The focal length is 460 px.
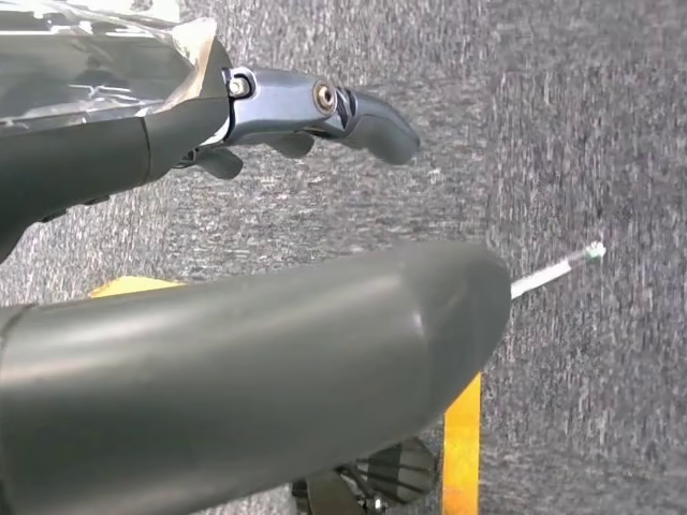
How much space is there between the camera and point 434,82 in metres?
0.61

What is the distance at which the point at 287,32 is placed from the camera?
66.0cm

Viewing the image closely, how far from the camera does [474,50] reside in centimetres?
60.2

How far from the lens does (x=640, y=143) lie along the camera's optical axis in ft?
1.81

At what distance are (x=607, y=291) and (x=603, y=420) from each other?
139 mm

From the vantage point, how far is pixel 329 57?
0.64m

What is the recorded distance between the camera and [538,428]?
533 mm

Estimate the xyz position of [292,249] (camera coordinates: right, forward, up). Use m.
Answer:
(-0.070, 0.615, 0.011)

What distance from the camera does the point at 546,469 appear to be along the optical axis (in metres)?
0.53

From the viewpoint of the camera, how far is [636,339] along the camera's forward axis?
527 millimetres

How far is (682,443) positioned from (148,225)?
69.6cm

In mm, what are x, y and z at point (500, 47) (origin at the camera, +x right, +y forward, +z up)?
(195, 596, 263)

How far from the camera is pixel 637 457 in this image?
51.2 centimetres

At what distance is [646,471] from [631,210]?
277 mm

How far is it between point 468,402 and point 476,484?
3.52 inches

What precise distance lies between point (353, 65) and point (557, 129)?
270mm

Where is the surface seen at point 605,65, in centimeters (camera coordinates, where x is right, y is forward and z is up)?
(30.6, 56.9, 22.5)

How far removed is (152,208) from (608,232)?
1.945 ft
